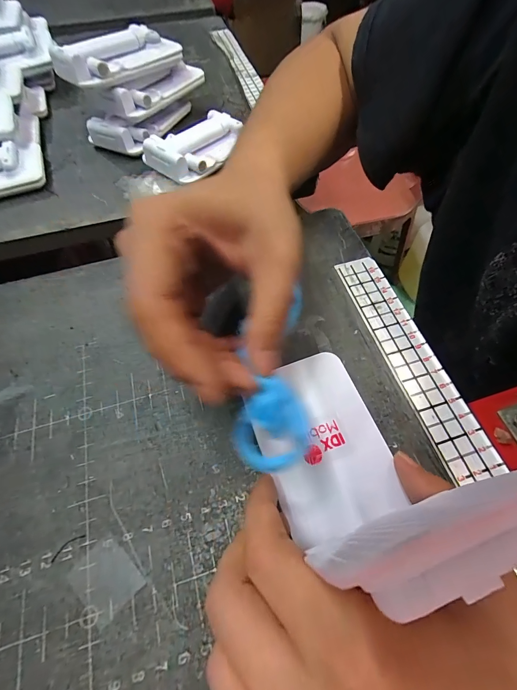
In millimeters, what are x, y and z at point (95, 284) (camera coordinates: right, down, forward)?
(-126, -47, 246)

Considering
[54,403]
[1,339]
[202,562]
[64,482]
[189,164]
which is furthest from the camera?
[189,164]

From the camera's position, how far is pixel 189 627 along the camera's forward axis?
5.88 inches

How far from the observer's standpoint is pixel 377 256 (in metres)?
1.28

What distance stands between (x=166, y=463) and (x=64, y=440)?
0.06 meters

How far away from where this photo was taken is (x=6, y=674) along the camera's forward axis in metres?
0.14

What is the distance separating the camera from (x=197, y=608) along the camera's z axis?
6.00 inches

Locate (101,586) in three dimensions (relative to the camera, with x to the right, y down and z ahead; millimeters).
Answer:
(-76, 117, 159)

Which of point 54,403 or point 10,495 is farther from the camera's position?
point 54,403

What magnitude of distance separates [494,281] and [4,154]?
42.4cm

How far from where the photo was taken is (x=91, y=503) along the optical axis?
0.578ft

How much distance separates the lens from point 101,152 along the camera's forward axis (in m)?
0.33

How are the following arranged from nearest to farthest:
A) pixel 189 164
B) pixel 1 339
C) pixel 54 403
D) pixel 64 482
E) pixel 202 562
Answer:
pixel 202 562 < pixel 64 482 < pixel 54 403 < pixel 1 339 < pixel 189 164

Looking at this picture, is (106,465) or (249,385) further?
(106,465)

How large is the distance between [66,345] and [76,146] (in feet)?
0.82

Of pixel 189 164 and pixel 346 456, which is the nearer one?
pixel 346 456

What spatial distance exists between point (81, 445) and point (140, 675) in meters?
0.11

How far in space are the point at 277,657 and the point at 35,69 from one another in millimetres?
568

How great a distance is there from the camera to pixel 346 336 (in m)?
0.22

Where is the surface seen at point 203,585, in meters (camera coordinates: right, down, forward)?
(-0.026, 0.116, 0.156)

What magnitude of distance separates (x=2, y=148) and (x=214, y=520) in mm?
372

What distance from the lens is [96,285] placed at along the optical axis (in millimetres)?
246

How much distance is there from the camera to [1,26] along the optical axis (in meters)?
0.37
